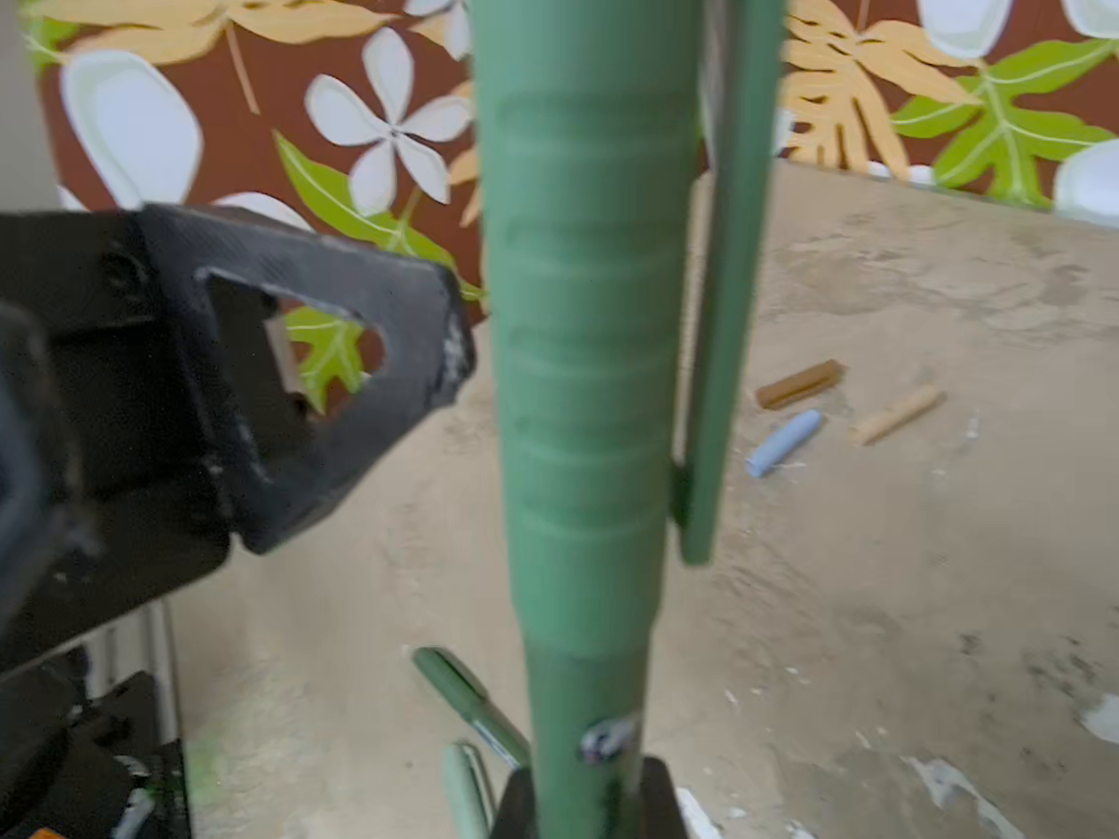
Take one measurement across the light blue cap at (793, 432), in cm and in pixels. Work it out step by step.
Real span ≈ 6.2 cm
Opposite edges: (747, 473), (819, 411)
Span in pixels = √((819 - 747)² + (473 - 411)²) = 95 px
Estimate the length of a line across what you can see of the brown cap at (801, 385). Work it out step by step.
Real span ≈ 6.3 cm
Opposite edges: (758, 403), (844, 368)
Span in pixels = √((844 - 758)² + (403 - 368)²) = 93 px
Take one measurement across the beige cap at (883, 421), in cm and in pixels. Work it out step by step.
Real span ≈ 6.5 cm
Opposite edges: (852, 440), (941, 389)
Span in pixels = √((941 - 852)² + (440 - 389)²) = 103 px
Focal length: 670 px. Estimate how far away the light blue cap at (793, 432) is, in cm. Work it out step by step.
Depth = focal length · real span / span in pixels = 670 · 6.2 / 95 = 43.7 cm
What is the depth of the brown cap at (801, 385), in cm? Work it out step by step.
Depth = focal length · real span / span in pixels = 670 · 6.3 / 93 = 45.4 cm
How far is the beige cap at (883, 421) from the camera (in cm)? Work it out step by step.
Depth = focal length · real span / span in pixels = 670 · 6.5 / 103 = 42.3 cm
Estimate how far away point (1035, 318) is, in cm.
44.0
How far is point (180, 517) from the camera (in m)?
0.131
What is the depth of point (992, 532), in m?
0.345
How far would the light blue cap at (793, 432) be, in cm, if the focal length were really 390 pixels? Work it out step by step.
Depth = focal length · real span / span in pixels = 390 · 6.2 / 95 = 25.5 cm
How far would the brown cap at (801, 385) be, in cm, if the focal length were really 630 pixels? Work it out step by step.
Depth = focal length · real span / span in pixels = 630 · 6.3 / 93 = 42.7 cm
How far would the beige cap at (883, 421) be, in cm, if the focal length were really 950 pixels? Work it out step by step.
Depth = focal length · real span / span in pixels = 950 · 6.5 / 103 = 60.0 cm
